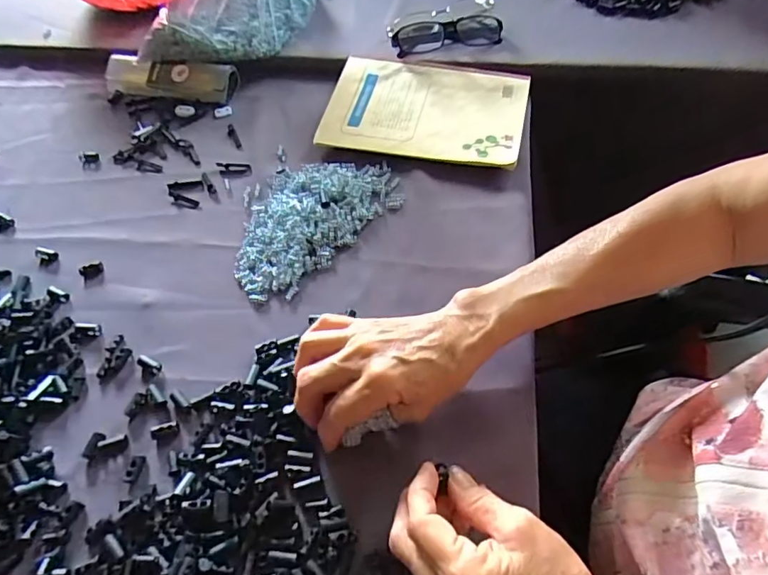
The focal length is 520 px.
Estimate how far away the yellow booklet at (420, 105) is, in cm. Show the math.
Opposite edges: (329, 99), (523, 123)
Physical size ≈ 20.7 cm
Size in pixels = √((523 - 329)² + (123 - 99)²) = 195 px
Distance = focal length · physical size / size in pixels = 520 · 20.7 / 195 = 55.2 cm
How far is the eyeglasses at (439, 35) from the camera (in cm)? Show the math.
Opposite edges: (390, 42), (502, 26)
Physical size ≈ 13.2 cm
Size in pixels = √((502 - 390)² + (42 - 26)²) = 113 px
Distance = focal length · physical size / size in pixels = 520 · 13.2 / 113 = 60.7 cm
